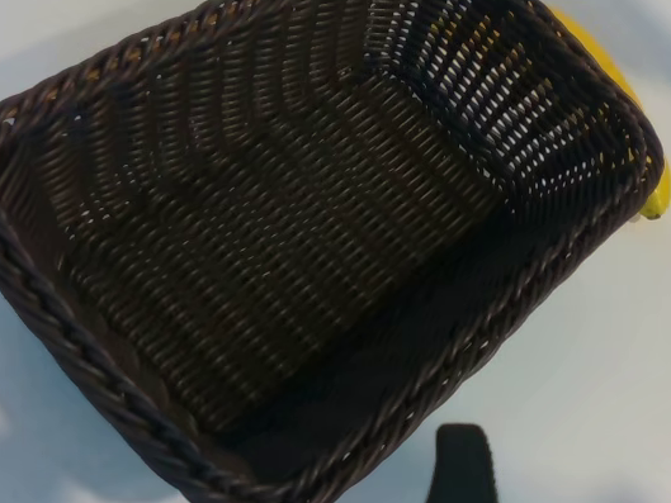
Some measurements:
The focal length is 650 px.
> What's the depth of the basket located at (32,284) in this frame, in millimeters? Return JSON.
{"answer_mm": 175}
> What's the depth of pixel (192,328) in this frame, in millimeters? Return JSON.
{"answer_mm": 232}
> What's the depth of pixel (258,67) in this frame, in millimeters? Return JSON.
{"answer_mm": 241}
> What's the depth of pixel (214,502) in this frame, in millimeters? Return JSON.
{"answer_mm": 165}
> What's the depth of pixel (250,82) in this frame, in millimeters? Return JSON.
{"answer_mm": 245}
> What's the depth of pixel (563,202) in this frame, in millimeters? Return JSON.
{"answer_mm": 248}
